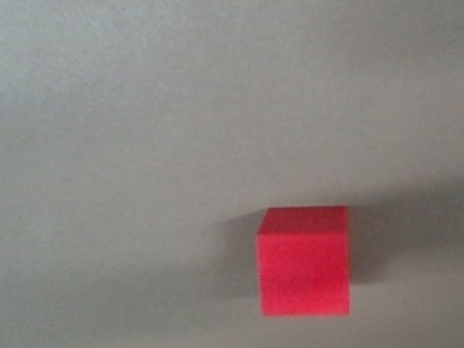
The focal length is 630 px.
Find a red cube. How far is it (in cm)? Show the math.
Position in the image: (302, 240)
Edge pixels: (258, 261), (347, 261)
Span in the image = 347 - 258 = 89 px
Real span ~ 3.3 cm
Distance = focal length * real span / span in the image = 630 * 3.3 / 89 = 23.4 cm
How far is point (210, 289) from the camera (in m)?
0.28
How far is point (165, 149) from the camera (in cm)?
26.3
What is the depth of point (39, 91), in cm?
26.0
